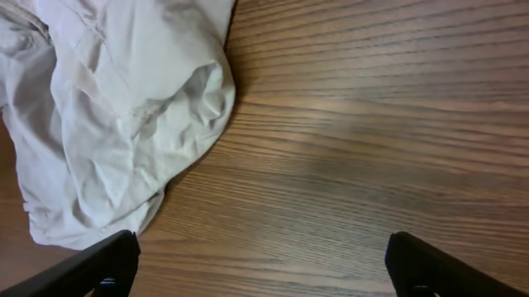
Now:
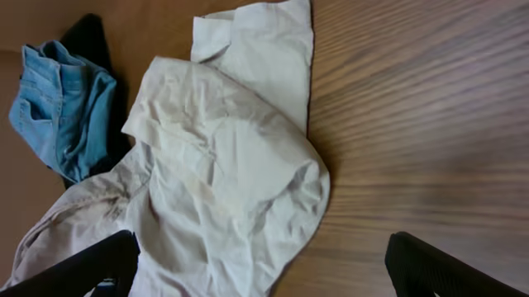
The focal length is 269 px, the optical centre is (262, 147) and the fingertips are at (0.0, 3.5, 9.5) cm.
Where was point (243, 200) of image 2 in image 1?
[131, 95]
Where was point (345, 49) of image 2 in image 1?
out of view
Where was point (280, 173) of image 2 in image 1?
[178, 69]
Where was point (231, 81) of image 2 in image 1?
out of view
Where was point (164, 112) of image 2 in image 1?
out of view
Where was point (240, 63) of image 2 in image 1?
out of view
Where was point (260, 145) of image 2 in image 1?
[161, 31]
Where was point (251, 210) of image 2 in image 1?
[138, 107]
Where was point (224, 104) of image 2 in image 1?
out of view
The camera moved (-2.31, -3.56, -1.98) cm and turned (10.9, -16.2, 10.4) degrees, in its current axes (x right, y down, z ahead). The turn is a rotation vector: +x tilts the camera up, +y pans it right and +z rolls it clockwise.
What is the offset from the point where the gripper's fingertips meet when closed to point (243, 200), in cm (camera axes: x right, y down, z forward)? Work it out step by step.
In image 1: (131, 95)
Lens distortion: small
Without the rotation = (131, 95) rotated by (-10.9, 16.2, -10.4) degrees = (214, 165)
Parallax in y = 165 - 200 = -35 px
Pixels from centre = 165 - 147 = 18 px
Depth = (focal length * move down - pixels from centre * move ahead) / parallax = (269 * (-3.56) - 18 * (-1.98)) / (-35) = (-957.64 - (-35.64)) / (-35) = -922 / (-35) = 26.3 cm
Right of the camera = (x - centre x) * depth / focal length = (243 - 262) * 26.3 / 269 = -1.9 cm
Down from the camera = (y - centre y) * depth / focal length = (200 - 147) * 26.3 / 269 = 5.2 cm
Offset = (right, down, depth) - fingertips = (-1.9, 5.2, 26.3) - (0.0, 3.5, 9.5) = (-1.9, 1.7, 16.8) cm
Would the fingertips close on that exact spot? no
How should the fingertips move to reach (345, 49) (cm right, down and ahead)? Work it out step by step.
In image 1: out of view, so can't triangulate
Estimated depth ~ 26.8 cm
Right of the camera = (x - centre x) * depth / focal length = (345 - 262) * 26.8 / 269 = 8.3 cm
Down from the camera = (y - centre y) * depth / focal length = (49 - 147) * 26.8 / 269 = -9.8 cm
Offset = (right, down, depth) - fingertips = (8.3, -9.8, 26.8) - (0.0, 3.5, 9.5) = (8.3, -13.3, 17.3) cm
Would the fingertips close on that exact spot? no
